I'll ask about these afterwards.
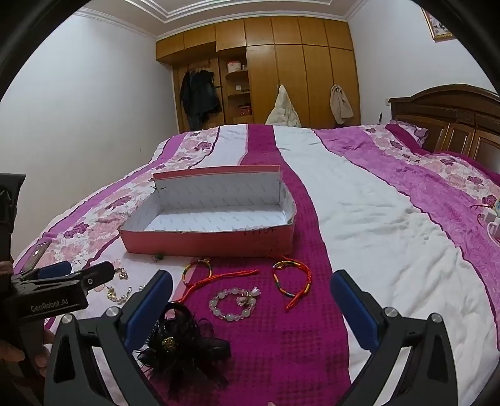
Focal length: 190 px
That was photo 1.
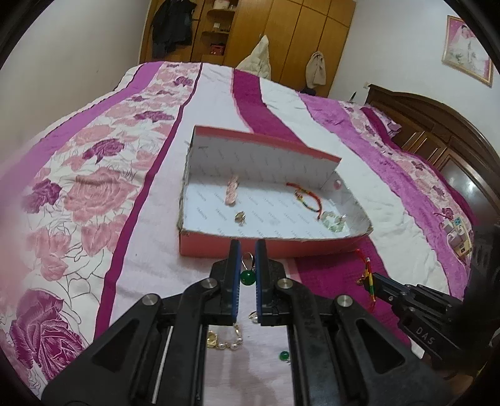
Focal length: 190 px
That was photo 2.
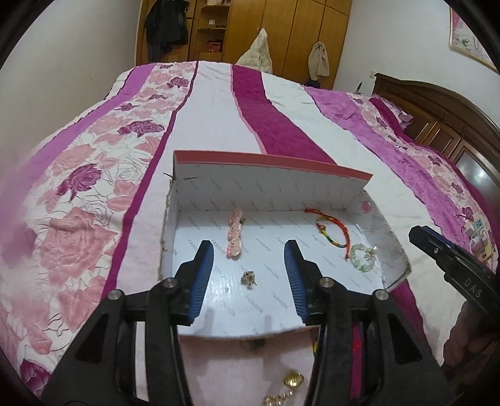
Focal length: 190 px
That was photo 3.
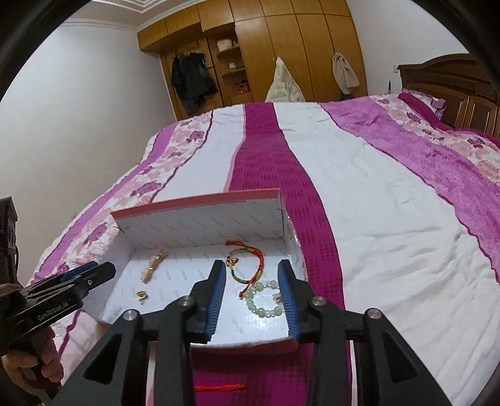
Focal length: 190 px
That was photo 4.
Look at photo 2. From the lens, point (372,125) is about 1225 millimeters away.
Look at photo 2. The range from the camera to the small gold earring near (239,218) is 254 millimeters.
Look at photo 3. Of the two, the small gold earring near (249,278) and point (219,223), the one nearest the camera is the small gold earring near (249,278).
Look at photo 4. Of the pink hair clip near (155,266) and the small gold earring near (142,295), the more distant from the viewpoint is the pink hair clip.
